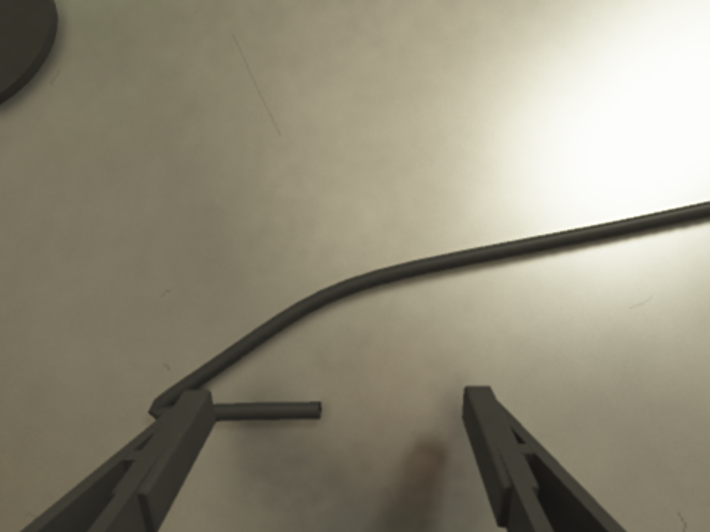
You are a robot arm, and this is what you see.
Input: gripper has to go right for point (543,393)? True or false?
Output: true
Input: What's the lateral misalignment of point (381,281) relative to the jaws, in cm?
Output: right 1.3 centimetres
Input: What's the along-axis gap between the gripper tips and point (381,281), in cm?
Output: 3.7 centimetres
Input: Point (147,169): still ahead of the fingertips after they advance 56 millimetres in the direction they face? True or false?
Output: true
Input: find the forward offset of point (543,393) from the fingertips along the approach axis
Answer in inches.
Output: 0.6 inches
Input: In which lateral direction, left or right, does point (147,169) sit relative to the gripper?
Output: left
